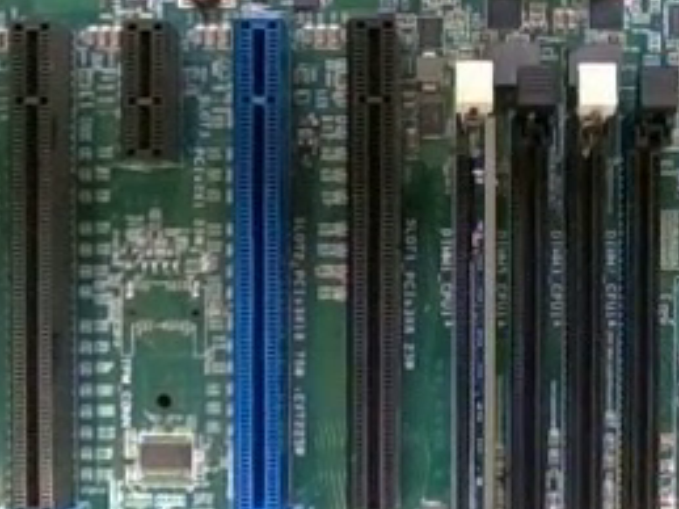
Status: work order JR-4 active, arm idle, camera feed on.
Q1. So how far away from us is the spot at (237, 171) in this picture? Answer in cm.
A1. 18.7 centimeters

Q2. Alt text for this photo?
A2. Close-up of a computer motherboard with expansion slots on the left and memory slots on the right.

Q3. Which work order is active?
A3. JR-4

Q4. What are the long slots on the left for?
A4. They are used to plug expansion cards into the motherboard.

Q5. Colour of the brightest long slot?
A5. Blue

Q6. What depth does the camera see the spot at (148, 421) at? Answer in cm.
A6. 19.7 centimeters

